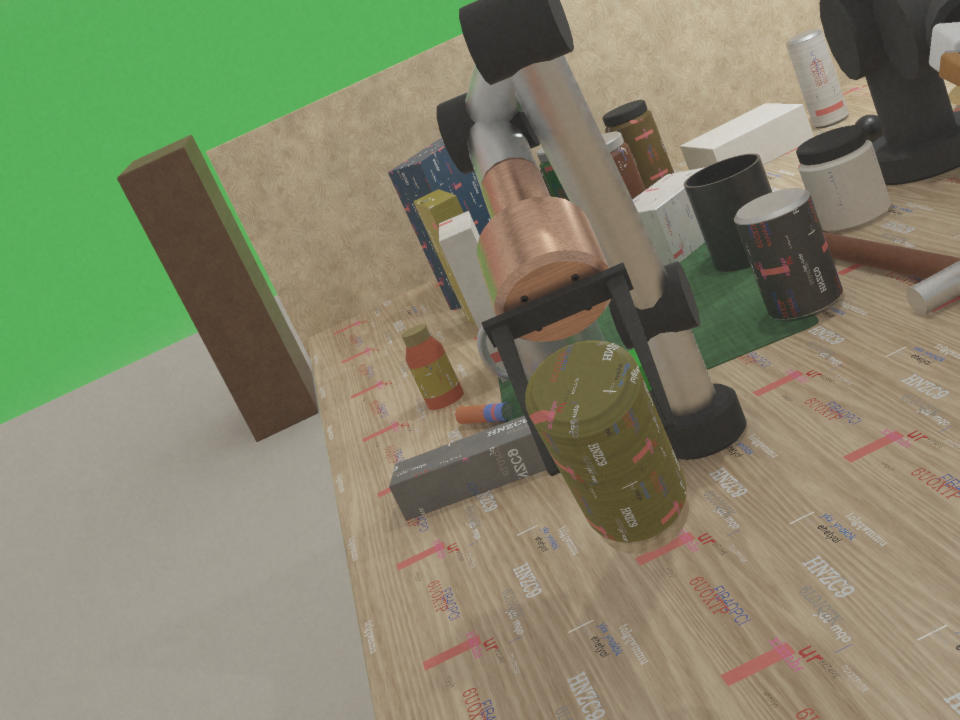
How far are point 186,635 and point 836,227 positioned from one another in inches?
77.33

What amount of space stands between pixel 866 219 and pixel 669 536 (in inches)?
28.88

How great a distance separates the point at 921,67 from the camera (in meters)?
1.270

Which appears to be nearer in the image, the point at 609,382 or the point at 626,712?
the point at 609,382

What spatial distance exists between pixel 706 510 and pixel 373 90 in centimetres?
109.8

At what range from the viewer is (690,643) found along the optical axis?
0.770m

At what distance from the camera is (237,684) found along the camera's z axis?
2.477m

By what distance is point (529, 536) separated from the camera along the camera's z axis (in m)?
0.992

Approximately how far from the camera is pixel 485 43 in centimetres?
79.3

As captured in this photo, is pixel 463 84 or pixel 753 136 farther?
pixel 463 84

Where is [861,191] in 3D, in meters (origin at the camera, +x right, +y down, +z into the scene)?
(0.410, -0.181, 1.308)

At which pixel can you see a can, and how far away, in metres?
(789, 254), 1.134 metres

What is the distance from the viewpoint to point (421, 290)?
1.878 metres

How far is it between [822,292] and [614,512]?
55.8 cm

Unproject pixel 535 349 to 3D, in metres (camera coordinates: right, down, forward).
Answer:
(0.056, -0.011, 1.219)

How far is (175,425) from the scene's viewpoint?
14.730 ft

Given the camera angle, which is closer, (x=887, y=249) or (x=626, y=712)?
(x=626, y=712)

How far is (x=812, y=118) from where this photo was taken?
1773 millimetres
